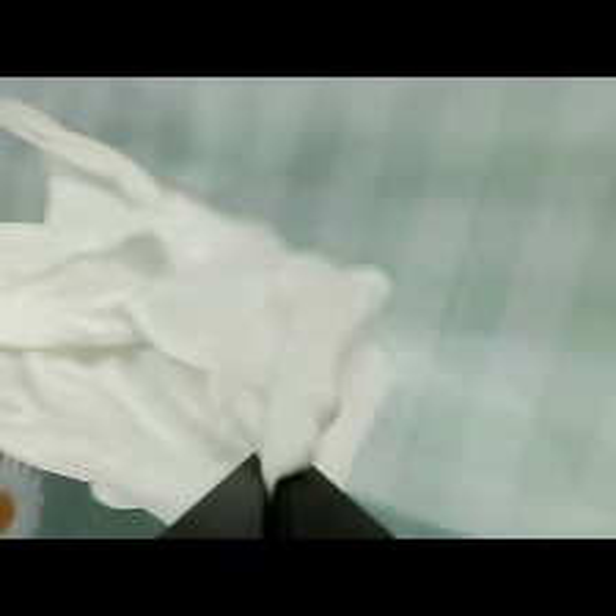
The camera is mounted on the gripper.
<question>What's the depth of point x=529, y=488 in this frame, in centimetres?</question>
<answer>Looks like 40.2 cm.</answer>
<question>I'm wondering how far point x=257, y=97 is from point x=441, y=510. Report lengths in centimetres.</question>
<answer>Approximately 35.1 cm.</answer>
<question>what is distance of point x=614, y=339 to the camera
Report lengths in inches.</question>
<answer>Point x=614, y=339 sits about 15.1 in away.</answer>
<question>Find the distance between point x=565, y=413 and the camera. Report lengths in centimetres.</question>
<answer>Around 39.5 cm.</answer>
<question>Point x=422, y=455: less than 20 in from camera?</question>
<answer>Yes</answer>
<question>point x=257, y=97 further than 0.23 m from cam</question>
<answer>Yes</answer>
